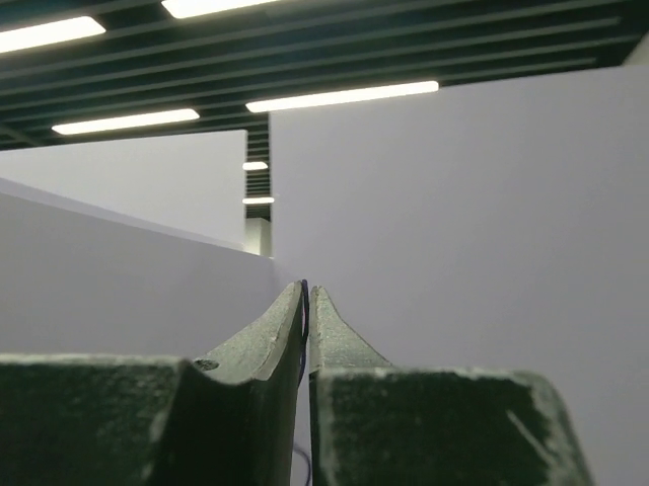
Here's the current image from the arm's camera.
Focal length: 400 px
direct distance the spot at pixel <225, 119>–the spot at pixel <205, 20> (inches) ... 34.1
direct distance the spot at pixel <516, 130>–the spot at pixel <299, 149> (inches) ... 16.7
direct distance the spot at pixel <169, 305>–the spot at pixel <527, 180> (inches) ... 25.8
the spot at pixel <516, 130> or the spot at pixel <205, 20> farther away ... spot at pixel <205, 20>
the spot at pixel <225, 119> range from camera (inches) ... 110.9
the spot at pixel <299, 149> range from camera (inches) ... 32.3
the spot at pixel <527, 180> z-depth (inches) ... 29.0
